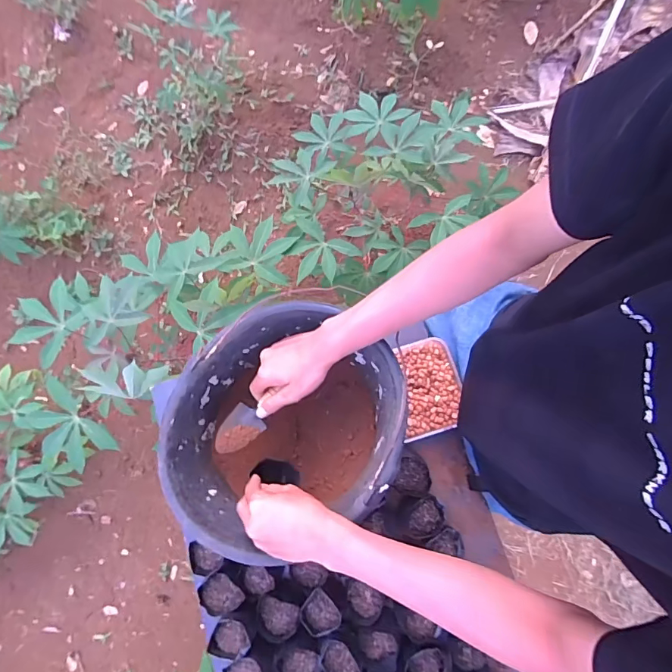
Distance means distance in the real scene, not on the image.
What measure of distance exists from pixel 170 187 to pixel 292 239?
79.0 cm

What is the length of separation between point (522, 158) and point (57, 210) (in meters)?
1.72

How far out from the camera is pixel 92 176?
161.4 centimetres

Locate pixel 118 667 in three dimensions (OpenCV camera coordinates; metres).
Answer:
(-0.704, 1.077, 1.384)

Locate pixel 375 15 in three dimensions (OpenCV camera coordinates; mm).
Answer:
(158, -1276, 1730)

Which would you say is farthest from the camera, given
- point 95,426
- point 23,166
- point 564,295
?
point 23,166

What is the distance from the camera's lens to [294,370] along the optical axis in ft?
1.75

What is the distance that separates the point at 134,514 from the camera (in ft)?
4.77

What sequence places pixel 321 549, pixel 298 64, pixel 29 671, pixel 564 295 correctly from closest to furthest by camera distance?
pixel 564 295, pixel 321 549, pixel 29 671, pixel 298 64

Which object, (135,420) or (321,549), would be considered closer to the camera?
(321,549)

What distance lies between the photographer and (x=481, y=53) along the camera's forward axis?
5.834ft

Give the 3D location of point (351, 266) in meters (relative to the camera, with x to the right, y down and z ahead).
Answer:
(0.044, -0.190, 1.176)

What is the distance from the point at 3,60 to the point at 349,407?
213.0 cm

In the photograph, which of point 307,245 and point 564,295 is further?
point 307,245

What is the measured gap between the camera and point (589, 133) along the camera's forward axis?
30.4 cm

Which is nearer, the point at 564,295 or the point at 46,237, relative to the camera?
the point at 564,295

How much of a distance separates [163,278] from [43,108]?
1.16 m

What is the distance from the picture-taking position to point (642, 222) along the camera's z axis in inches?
10.23

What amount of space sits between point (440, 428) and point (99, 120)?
69.47 inches

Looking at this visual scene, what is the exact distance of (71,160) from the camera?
64.27 inches

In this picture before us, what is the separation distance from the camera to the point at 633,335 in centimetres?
27.8

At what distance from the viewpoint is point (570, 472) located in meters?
0.33

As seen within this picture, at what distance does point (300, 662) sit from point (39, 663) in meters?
1.35
